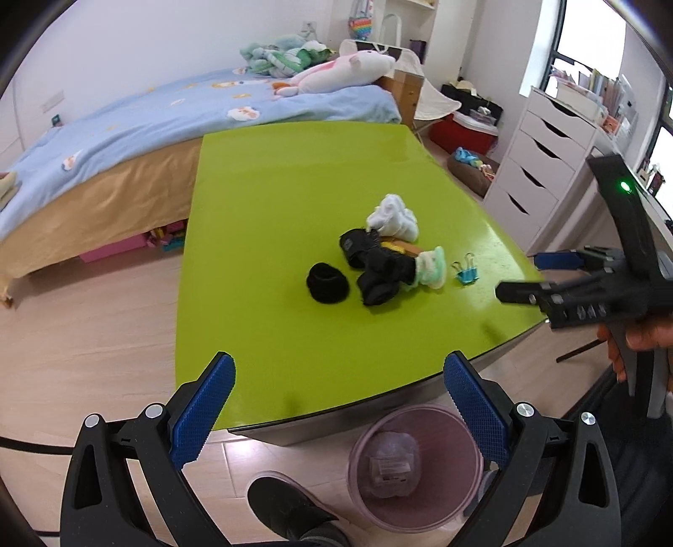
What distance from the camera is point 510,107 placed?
1145 mm

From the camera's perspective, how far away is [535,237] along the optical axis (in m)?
0.852

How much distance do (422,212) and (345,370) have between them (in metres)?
0.250

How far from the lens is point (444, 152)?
1514 millimetres

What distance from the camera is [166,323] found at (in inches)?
23.18

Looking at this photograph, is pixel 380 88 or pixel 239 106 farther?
pixel 380 88

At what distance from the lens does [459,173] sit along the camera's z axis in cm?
124.8

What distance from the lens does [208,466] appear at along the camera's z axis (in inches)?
15.78

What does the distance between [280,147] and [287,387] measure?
0.415 m

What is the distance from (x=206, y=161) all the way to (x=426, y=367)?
473 millimetres

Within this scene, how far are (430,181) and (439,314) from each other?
11.02 inches

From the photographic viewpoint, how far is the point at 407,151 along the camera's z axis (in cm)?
47.9

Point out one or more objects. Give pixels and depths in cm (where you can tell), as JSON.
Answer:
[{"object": "bed", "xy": [126, 139]}, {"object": "green table", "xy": [294, 202], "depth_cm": 32.1}, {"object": "pink bin", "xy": [414, 467], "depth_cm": 42.8}, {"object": "mint sock roll", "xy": [431, 267], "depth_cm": 22.8}, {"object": "separate black roll", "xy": [327, 282], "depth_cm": 22.0}]

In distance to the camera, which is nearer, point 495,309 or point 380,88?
point 495,309

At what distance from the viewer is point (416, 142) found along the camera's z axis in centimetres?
52.1

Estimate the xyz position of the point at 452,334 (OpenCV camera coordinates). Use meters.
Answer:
(0.105, 0.046, 0.223)

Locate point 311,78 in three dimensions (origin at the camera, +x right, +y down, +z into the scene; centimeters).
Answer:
(-7.7, -56.8, 54.4)

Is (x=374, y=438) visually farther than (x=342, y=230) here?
Yes
